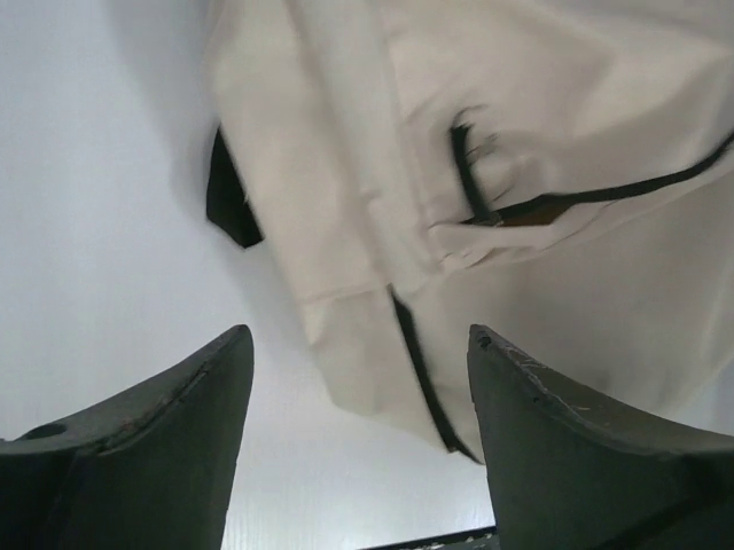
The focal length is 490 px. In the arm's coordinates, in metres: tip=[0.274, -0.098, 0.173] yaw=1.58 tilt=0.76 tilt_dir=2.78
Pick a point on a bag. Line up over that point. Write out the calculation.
Bag: pixel (509, 159)
Where the gripper would land: (285, 267)
Gap right in the picture ≈ 0.108 m
Gap up in the picture ≈ 0.057 m
Picture right, in the arm's axes = (cos(yaw), sin(yaw)) = (cos(1.58), sin(1.58)) = (-0.009, 1.000)
Picture up, in the arm's axes = (-sin(yaw), cos(yaw)) = (-1.000, -0.009)
Move = gap right × picture right + gap up × picture up = 0.108 × (-0.009, 1.000) + 0.057 × (-1.000, -0.009) = (-0.058, 0.107) m
New position = tip + move = (0.274, -0.098) + (-0.058, 0.107) = (0.216, 0.009) m
Distance to move = √((-0.058)² + 0.107²) = 0.122 m
Lined up to begin with (within 0.02 m)? 0.122 ≥ 0.02, so no
